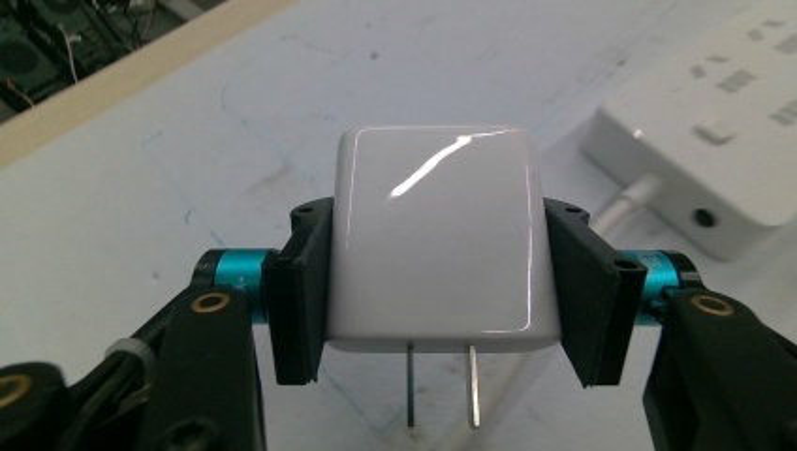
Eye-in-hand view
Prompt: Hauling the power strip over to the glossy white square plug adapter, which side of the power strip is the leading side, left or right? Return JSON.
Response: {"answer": "left"}

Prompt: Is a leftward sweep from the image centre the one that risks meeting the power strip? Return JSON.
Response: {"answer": "no"}

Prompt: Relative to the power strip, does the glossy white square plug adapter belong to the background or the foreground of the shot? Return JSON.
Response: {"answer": "the foreground"}

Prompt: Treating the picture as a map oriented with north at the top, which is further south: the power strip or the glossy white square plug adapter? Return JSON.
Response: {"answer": "the glossy white square plug adapter"}

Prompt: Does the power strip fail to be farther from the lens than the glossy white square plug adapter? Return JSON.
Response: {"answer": "no"}

